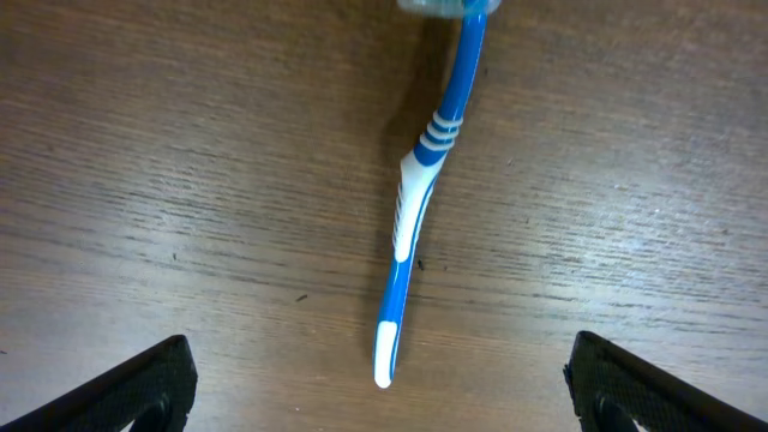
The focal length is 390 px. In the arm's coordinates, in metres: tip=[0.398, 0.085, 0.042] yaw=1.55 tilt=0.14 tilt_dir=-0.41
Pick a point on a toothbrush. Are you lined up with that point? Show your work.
Toothbrush: at (423, 161)
Where the gripper would land: (389, 254)
Error right in the picture ≈ 0.008 m
Error up in the picture ≈ 0.034 m
Picture right, in the arm's axes = (cos(yaw), sin(yaw)) = (cos(1.55), sin(1.55)) = (0.021, 1.000)
Picture up, in the arm's axes = (-sin(yaw), cos(yaw)) = (-1.000, 0.021)
Move = error right * picture right + error up * picture up = 0.008 * (0.021, 1.000) + 0.034 * (-1.000, 0.021) = (-0.034, 0.009) m
Goal = tip + move = (0.398, 0.085) + (-0.034, 0.009) = (0.364, 0.094) m
Distance to move = sqrt((-0.034)^2 + 0.009^2) = 0.035 m
Lined up (within 0.02 m)? 0.035 >= 0.02, so no
